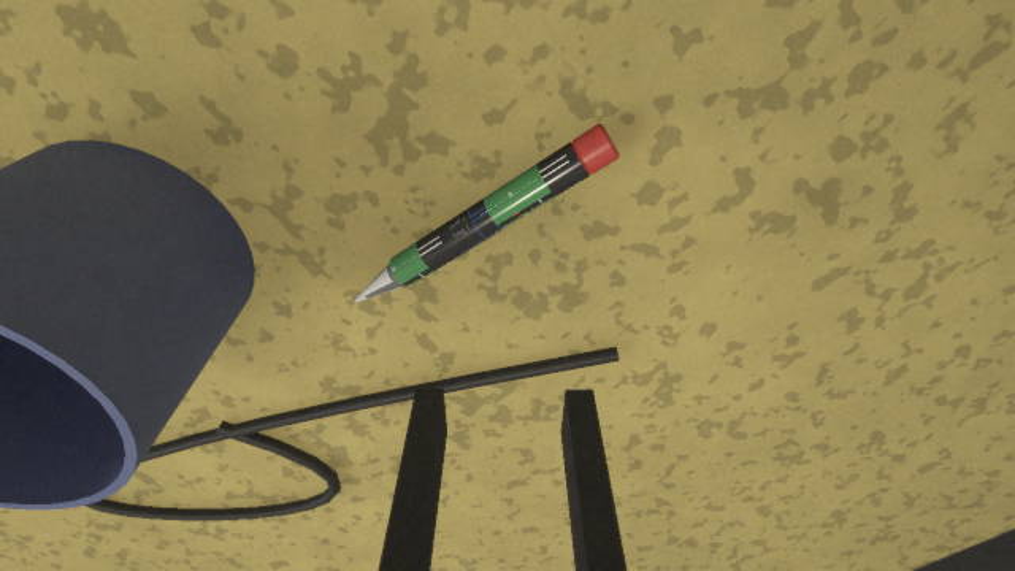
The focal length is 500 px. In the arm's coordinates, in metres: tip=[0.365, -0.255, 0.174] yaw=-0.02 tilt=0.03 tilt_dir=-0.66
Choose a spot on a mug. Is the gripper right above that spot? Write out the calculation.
Mug: pixel (103, 311)
Where the gripper would land: (501, 224)
Offset right in the picture ≈ -0.104 m
Offset up in the picture ≈ 0.010 m, ignoring height (the point only appears below the landing spot because of the viewpoint)
Picture right, in the arm's axes = (cos(yaw), sin(yaw)) = (cos(-0.02), sin(-0.02)) = (1.000, -0.020)
Picture up, in the arm's axes = (-sin(yaw), cos(yaw)) = (0.020, 1.000)
Move = offset right · picture right + offset up · picture up = -0.104 · (1.000, -0.020) + 0.010 · (0.020, 1.000) = (-0.104, 0.012) m
Goal = tip + move = (0.365, -0.255) + (-0.104, 0.012) = (0.261, -0.243) m
Length of the move = √((-0.104)² + 0.012²) = 0.105 m
Lined up (within 0.02 m)? 0.105 ≥ 0.02, so no
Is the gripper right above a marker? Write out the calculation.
Marker: pixel (497, 211)
Where the gripper would land: (501, 224)
Offset right in the picture ≈ -0.002 m
Offset up in the picture ≈ 0.012 m
Picture right, in the arm's axes = (cos(yaw), sin(yaw)) = (cos(-0.02), sin(-0.02)) = (1.000, -0.020)
Picture up, in the arm's axes = (-sin(yaw), cos(yaw)) = (0.020, 1.000)
Move = offset right · picture right + offset up · picture up = -0.002 · (1.000, -0.020) + 0.012 · (0.020, 1.000) = (-0.002, 0.012) m
Goal = tip + move = (0.365, -0.255) + (-0.002, 0.012) = (0.363, -0.243) m
Length of the move = √((-0.002)² + 0.012²) = 0.012 m
Lined up (within 0.02 m)? 0.012 < 0.02, so yes
